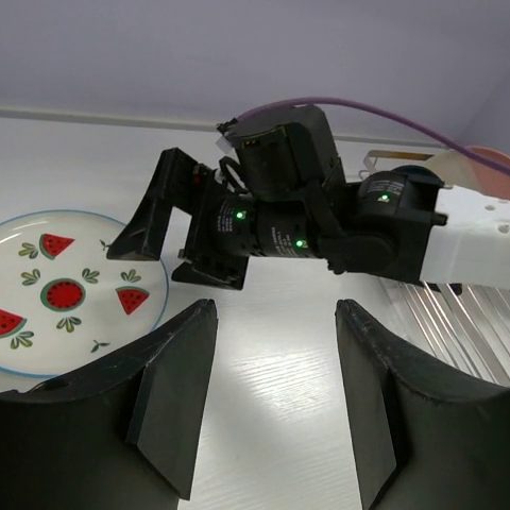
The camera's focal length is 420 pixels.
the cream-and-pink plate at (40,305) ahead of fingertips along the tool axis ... 142 millimeters.
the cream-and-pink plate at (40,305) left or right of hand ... Left.
